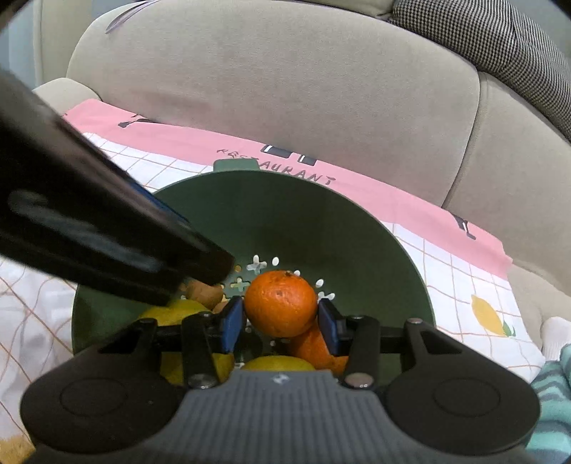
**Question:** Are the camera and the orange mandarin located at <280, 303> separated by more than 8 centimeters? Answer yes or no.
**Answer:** Yes.

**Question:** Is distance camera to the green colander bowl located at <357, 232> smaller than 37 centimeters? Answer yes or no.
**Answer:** Yes.

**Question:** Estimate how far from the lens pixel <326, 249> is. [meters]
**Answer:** 0.206 meters.

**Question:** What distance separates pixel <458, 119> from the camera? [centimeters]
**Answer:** 33.0 centimeters.

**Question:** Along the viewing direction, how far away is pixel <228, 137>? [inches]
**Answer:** 15.8 inches.

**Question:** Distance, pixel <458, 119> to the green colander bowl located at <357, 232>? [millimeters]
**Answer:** 333 millimeters.

